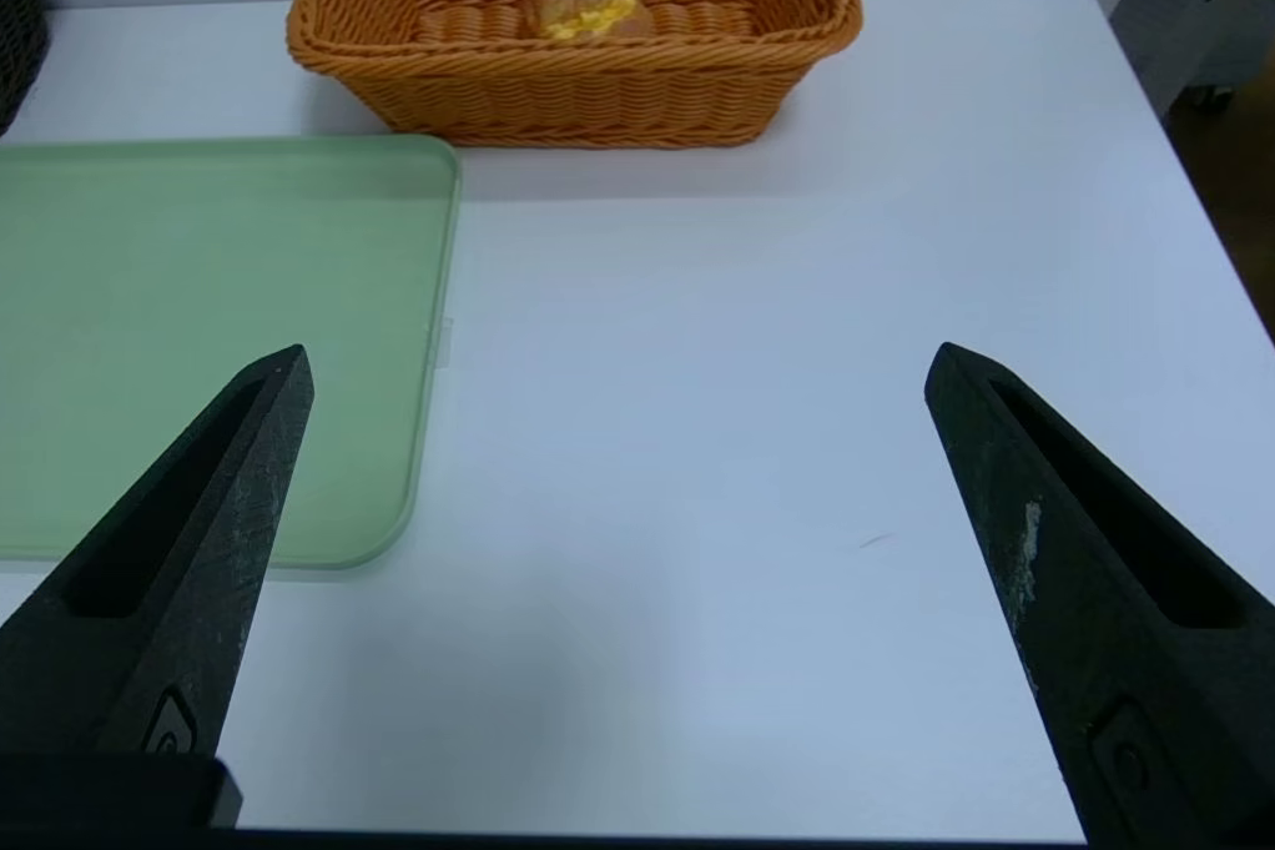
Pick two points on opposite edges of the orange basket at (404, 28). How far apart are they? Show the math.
True size ≈ 27.0 cm
Edges: (290, 49), (841, 49)
Size in the image = 841 - 290 = 551 px
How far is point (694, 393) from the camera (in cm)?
38.6
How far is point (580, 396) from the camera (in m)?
0.390
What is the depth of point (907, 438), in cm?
36.7
